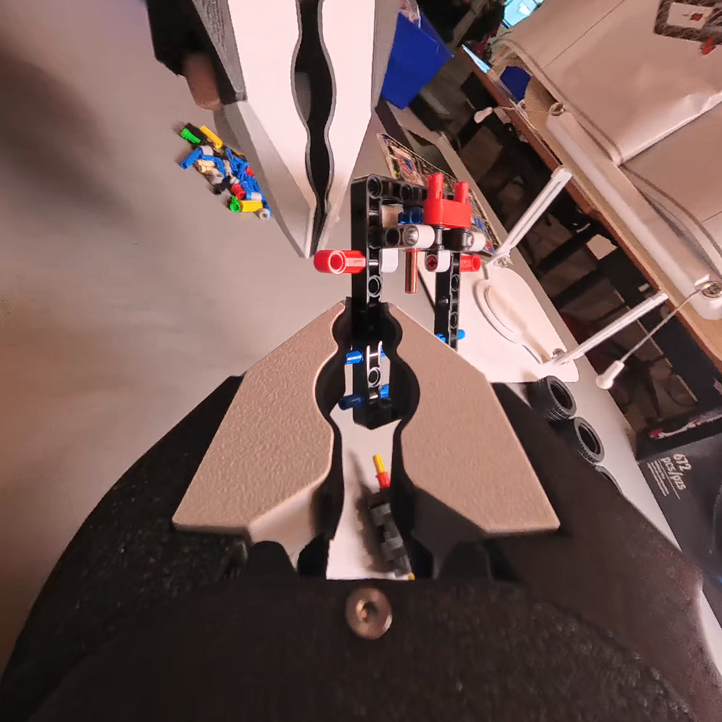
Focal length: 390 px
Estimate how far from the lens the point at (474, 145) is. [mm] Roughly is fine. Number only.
2941
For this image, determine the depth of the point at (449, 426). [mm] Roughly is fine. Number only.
83
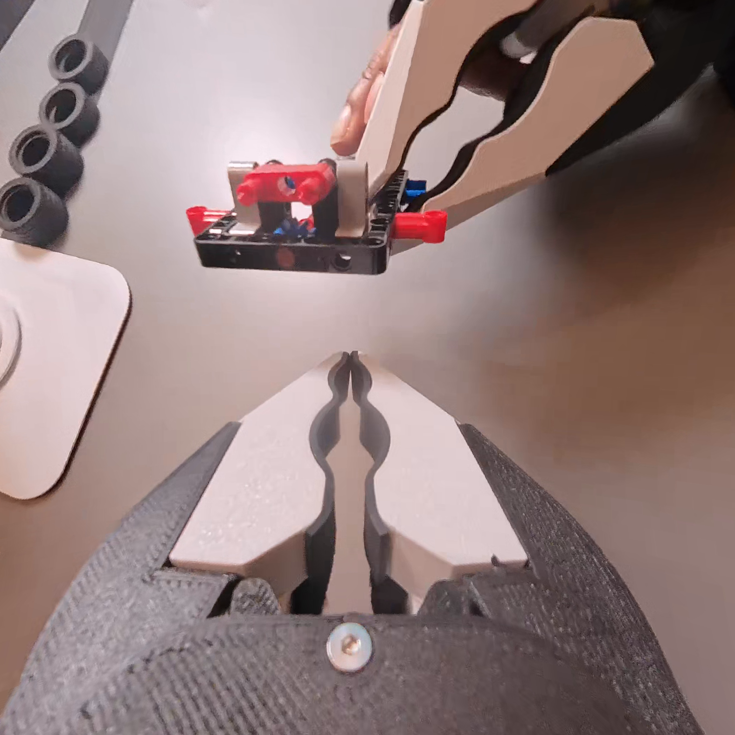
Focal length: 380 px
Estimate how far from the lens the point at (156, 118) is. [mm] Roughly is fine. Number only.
293
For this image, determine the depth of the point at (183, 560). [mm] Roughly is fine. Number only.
61
